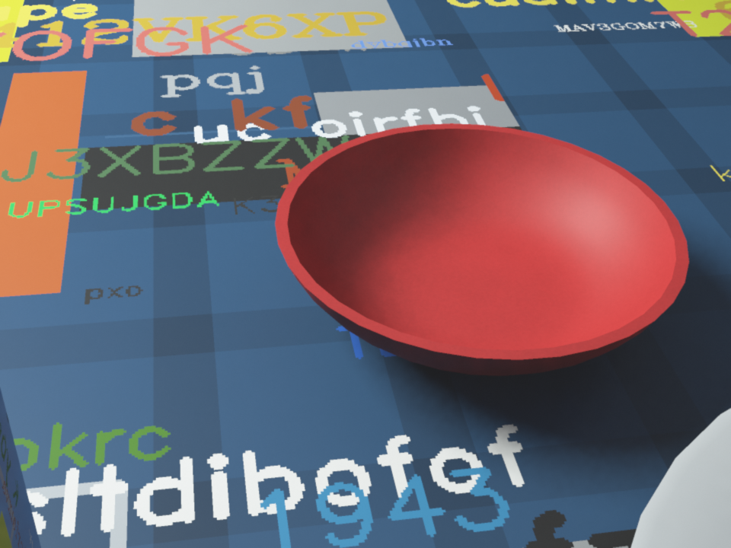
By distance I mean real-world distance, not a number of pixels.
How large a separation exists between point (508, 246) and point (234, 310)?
0.254 ft

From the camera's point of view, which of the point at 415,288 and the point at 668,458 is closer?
the point at 668,458

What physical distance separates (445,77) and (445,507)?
0.662 feet

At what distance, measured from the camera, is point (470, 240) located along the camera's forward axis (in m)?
0.274

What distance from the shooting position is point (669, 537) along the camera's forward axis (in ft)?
0.590

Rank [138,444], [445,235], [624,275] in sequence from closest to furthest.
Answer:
[138,444] < [624,275] < [445,235]

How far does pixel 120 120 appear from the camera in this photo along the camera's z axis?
0.329m

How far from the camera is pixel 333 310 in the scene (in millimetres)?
217

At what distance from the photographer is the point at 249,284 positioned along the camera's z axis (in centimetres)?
26.1

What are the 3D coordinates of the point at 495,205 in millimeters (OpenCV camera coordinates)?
(37, -20, 283)

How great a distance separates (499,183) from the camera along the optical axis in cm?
28.4

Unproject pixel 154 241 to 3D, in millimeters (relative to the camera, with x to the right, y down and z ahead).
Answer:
(-59, -9, 275)

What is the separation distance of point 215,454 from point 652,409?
10.1cm

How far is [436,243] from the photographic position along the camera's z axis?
273 millimetres

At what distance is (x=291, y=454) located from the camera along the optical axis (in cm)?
21.4

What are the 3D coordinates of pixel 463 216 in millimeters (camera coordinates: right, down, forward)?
(28, -16, 281)

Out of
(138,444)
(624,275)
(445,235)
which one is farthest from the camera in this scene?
(445,235)

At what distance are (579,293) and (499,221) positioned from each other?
0.117ft

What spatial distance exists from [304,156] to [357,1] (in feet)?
0.431

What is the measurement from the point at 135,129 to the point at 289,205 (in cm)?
10.0

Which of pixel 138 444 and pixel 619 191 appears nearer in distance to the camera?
pixel 138 444

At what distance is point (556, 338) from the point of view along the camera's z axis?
0.791ft

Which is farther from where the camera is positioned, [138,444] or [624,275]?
[624,275]
